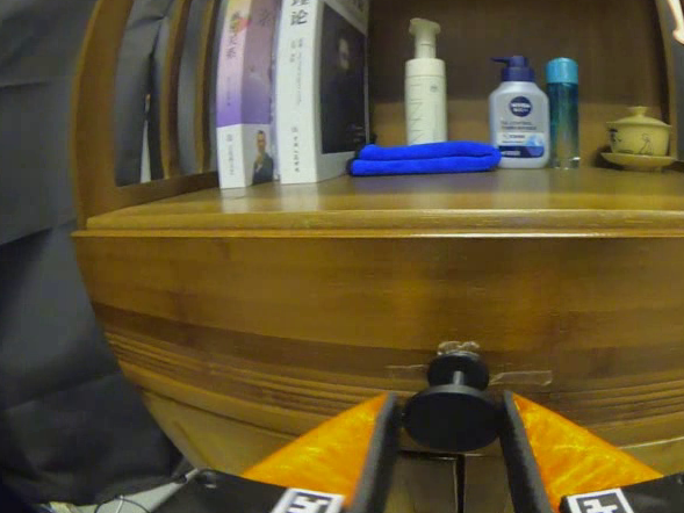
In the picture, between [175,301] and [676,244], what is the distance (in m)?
0.262

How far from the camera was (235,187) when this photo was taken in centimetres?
34.0

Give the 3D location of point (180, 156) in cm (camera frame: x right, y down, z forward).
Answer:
(-16.6, -10.8, 34.2)

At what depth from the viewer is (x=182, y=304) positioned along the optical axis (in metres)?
0.213

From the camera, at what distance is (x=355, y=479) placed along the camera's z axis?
86 mm

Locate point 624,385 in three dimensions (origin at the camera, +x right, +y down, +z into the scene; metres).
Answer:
(0.129, 0.075, 0.135)

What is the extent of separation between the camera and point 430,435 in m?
0.127

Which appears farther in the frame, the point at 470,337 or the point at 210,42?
the point at 210,42

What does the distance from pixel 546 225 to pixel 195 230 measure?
0.172 metres

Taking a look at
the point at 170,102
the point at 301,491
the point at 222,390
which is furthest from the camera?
the point at 170,102

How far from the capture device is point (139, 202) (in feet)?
0.962

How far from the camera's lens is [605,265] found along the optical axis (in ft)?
0.417

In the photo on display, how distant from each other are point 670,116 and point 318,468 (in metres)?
0.557

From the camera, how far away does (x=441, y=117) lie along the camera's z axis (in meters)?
0.369

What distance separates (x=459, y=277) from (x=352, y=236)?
0.049 m

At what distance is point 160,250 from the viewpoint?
0.683 ft

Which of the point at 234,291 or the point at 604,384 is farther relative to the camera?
the point at 234,291

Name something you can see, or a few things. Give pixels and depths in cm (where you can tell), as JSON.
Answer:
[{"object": "dark round knob", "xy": [451, 412], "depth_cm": 12.3}, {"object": "folded blue cloth", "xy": [425, 153], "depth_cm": 32.3}, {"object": "lidded tea cup", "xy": [639, 137], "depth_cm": 28.9}, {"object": "white pump bottle", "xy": [425, 84], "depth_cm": 35.5}, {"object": "wooden countertop", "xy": [588, 203]}, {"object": "white-and-blue pump bottle", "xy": [519, 114], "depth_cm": 32.2}]
